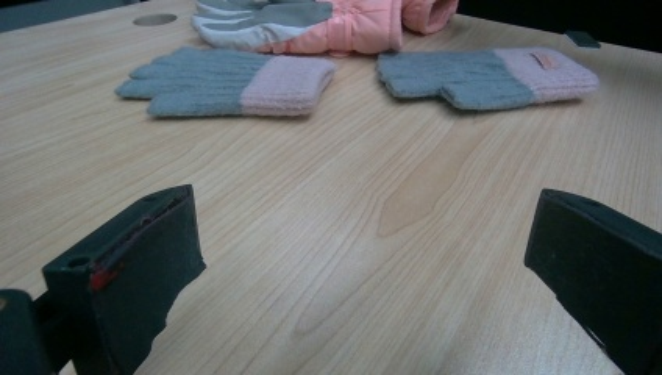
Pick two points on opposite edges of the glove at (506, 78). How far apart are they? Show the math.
True size ≈ 16.2 cm
Edge pixels: (381, 78), (597, 78)
Size in the image = 597 − 381 = 216 px
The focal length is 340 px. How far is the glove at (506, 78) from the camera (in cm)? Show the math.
Distance = focal length × true size / size in the image = 340 × 16.2 / 216 = 25.5 cm
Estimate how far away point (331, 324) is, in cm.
12.8
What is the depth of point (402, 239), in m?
0.159
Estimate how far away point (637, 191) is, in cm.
18.5
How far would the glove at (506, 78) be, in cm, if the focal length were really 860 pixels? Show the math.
Distance = focal length × true size / size in the image = 860 × 16.2 / 216 = 64.5 cm
